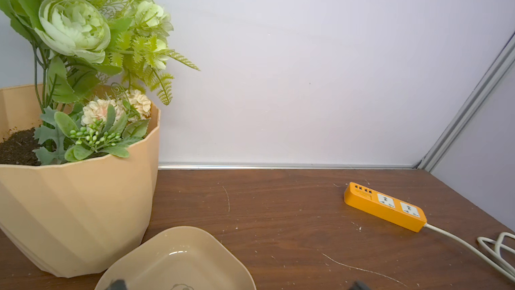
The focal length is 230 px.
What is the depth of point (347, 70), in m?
0.515
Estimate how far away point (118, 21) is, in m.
0.225
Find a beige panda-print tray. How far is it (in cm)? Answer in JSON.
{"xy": [184, 270], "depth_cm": 27.9}
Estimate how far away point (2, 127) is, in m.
0.261
